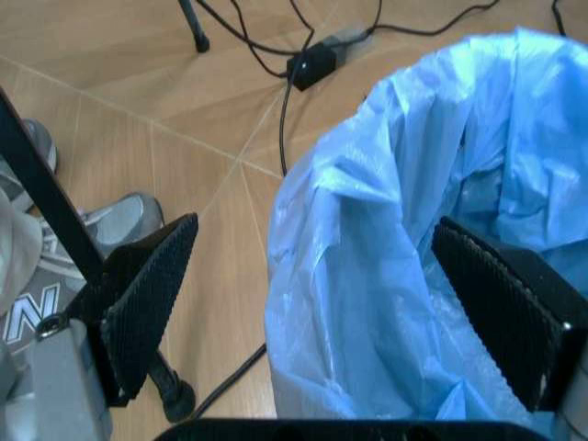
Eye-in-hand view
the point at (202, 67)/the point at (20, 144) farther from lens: The point at (202, 67)
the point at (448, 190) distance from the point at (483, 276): 9.5 cm
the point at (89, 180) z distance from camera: 50.1 cm
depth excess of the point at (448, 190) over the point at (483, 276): 8.5 cm
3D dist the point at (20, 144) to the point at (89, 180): 39.4 cm
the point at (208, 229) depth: 44.5 cm
